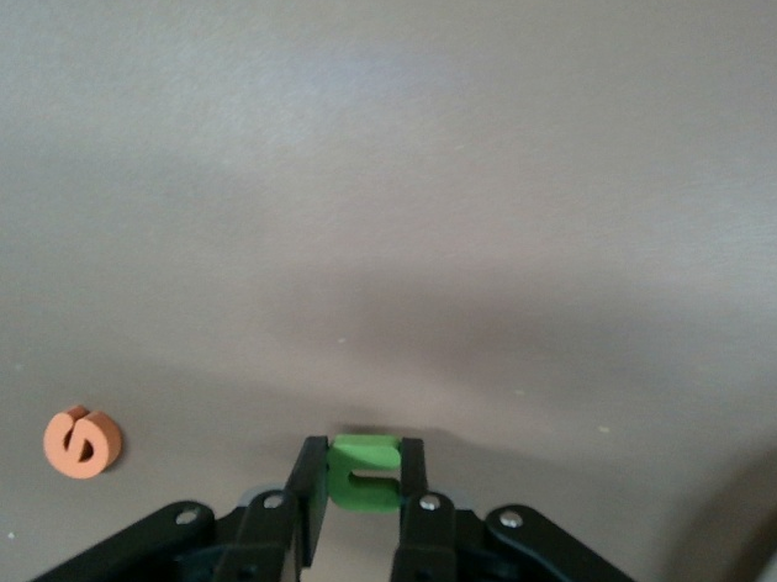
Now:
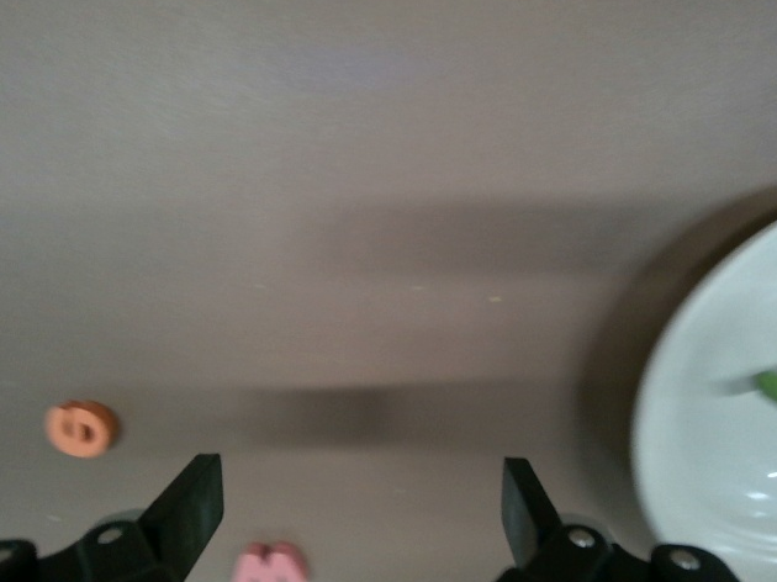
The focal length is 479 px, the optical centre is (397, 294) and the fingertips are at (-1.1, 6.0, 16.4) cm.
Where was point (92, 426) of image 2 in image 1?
[95, 443]
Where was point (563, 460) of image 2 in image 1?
out of view
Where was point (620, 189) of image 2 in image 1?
out of view
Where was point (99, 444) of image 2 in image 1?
[95, 465]
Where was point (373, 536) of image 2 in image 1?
out of view
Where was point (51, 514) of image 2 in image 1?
[12, 533]
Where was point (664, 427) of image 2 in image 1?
out of view
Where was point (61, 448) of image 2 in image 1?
[53, 463]
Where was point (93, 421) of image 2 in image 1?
[98, 437]
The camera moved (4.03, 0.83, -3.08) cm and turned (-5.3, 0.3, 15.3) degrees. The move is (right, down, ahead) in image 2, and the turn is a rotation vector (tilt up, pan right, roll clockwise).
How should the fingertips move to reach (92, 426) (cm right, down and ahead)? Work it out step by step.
Match in image 1: (95, 443)
Lens distortion: small
With the camera's turn undone = (95, 443) rotated by (5.3, -0.3, -15.3) degrees = (144, 468)
Parallax in x = 144 - 92 = 52 px
Pixels from centre = 144 - 397 = -253 px
Depth = (focal length * move right - pixels from centre * move ahead) / parallax = (479 * 4.03 - (-253) * (-3.08)) / 52 = (1930.37 - 779.24) / 52 = 1151.13 / 52 = 22.1 cm
Right of the camera: about -14.3 cm
Down from the camera: about 6.2 cm
Offset = (right, down, depth) - fingertips = (-14.3, 6.2, 22.1) - (-1.1, 6.0, 16.4) = (-13.2, 0.2, 5.7) cm
Would closing now pinch that exact spot? no
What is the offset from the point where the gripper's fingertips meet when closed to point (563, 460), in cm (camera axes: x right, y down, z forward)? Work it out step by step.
Match in image 1: out of view, so can't triangulate
Depth: about 22.4 cm
Right of the camera = (x - centre x) * depth / focal length = (563 - 397) * 22.4 / 479 = 7.8 cm
Down from the camera = (y - centre y) * depth / focal length = (460 - 294) * 22.4 / 479 = 7.8 cm
Offset = (right, down, depth) - fingertips = (7.8, 7.8, 22.4) - (-1.1, 6.0, 16.4) = (8.9, 1.8, 6.0) cm
Would closing now pinch that exact spot? no
